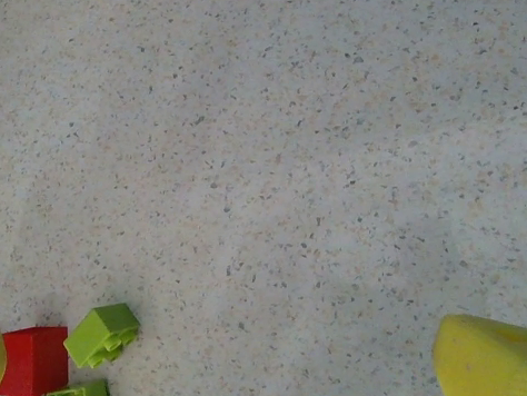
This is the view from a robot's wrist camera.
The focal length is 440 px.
Measured along the approach axis, the fingertips are short of the red lego at pixel [35, 362] by 12 centimetres.
Centering the tool tip on the red lego at pixel [35, 362] calls for a sideways translation of 11 centimetres left.
